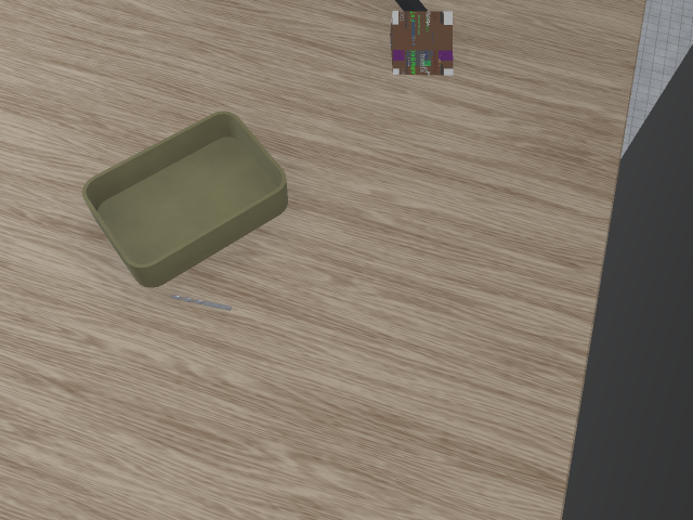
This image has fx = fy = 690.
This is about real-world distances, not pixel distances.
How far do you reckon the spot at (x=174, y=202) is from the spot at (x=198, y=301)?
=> 105 millimetres
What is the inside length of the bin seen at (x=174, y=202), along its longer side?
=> 150 millimetres
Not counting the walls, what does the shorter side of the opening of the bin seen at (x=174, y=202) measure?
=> 101 millimetres
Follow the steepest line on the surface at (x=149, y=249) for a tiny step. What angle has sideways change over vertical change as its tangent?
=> 90°
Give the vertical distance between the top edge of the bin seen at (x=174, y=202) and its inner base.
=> 34 millimetres
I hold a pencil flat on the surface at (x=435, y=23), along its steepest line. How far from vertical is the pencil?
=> 61°
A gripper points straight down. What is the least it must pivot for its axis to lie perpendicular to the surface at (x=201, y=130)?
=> 89°
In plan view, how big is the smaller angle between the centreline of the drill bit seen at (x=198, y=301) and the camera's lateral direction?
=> 12°
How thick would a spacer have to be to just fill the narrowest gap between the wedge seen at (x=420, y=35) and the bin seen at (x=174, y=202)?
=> 174 millimetres
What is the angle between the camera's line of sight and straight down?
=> 28°
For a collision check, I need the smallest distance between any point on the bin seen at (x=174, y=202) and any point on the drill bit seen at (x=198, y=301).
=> 14 millimetres
